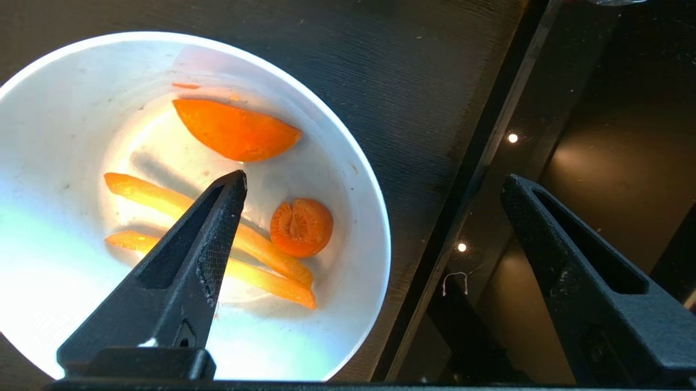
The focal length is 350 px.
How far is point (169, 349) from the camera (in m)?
0.062
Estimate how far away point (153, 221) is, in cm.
14.2
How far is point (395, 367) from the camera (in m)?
0.163
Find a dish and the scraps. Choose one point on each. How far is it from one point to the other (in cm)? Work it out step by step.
Dish: pixel (65, 135), depth ≈ 11.2 cm
Scraps: pixel (234, 127), depth ≈ 12.9 cm
Gap across the image ≈ 5.0 cm
Depth gap = 12.9 - 11.2 = 1.7 cm
Total distance = √(gap across the image² + depth gap²) = √(5.0² + 1.7²) = 5.3 cm
